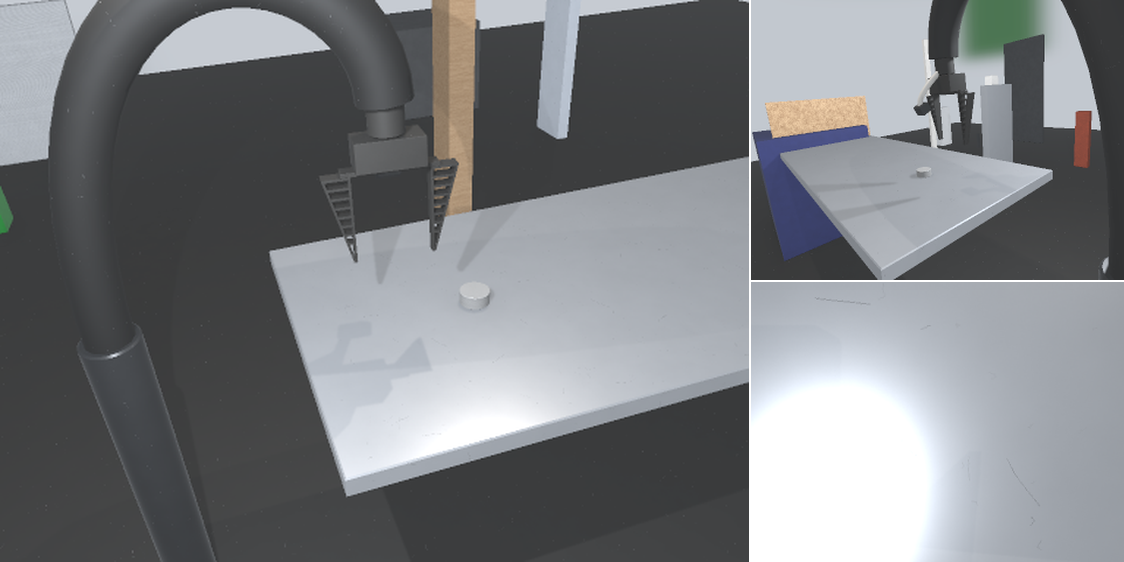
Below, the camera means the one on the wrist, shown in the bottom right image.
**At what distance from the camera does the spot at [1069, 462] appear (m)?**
Around 0.227 m.

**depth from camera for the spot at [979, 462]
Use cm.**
Looks like 22.9 cm.

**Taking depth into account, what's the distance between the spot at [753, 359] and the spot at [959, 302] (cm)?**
I'd say 9.4 cm.

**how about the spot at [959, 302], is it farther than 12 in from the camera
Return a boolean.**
false

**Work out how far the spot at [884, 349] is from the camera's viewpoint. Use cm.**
Somewhere near 20.6 cm.

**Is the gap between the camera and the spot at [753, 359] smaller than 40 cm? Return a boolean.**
true

